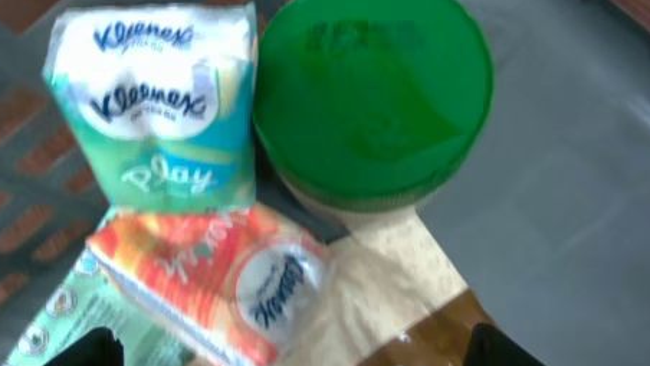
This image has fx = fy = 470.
depth order the point at (292, 330) vs the point at (488, 152) - farther: The point at (488, 152).
the point at (644, 235) depth: 7.7 inches.
depth of the point at (544, 190): 8.0 inches.
